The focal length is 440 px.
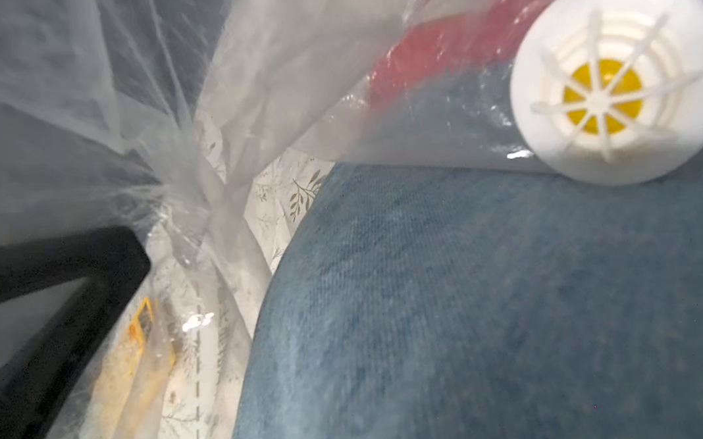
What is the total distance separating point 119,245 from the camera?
12.3 centimetres

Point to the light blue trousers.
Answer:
[639,391]

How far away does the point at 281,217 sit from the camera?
0.36 meters

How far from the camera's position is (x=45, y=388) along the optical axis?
109mm

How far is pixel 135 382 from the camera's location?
0.47 metres

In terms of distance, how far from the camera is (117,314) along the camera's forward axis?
12.3 cm

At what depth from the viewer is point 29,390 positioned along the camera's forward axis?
0.11 metres
